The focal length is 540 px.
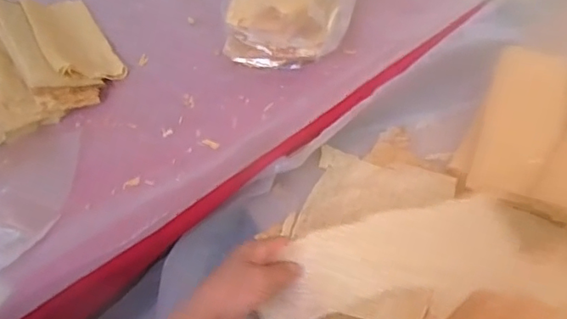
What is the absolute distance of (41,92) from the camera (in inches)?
27.86

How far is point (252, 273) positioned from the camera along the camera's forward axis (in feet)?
1.701

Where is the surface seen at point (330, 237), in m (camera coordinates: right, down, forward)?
(0.044, 0.077, 0.536)

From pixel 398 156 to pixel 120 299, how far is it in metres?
0.472

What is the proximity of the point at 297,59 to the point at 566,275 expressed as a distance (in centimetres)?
42.7

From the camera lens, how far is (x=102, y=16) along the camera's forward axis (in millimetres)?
886

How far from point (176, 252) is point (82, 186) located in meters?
0.154

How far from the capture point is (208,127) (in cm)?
72.2

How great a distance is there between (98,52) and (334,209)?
0.428 meters

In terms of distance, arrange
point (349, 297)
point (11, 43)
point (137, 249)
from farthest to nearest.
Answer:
1. point (11, 43)
2. point (137, 249)
3. point (349, 297)

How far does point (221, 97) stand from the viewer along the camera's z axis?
0.754m

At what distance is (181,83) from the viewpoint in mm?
774

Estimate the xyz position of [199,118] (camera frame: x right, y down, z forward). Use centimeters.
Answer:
(-11.9, -5.7, 73.2)

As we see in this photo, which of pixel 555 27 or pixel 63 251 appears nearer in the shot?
pixel 63 251

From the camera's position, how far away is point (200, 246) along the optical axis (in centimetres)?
74.3

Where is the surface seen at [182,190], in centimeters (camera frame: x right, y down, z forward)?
(-12.7, 3.8, 65.0)

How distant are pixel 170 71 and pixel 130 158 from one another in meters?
0.166

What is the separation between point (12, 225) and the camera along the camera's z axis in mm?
604

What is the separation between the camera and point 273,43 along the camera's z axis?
0.749 metres

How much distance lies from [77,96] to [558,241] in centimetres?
64.7

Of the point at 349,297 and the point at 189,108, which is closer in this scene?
the point at 349,297

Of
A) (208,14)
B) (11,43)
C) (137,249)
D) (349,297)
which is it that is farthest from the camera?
(208,14)

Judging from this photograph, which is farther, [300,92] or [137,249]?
[300,92]
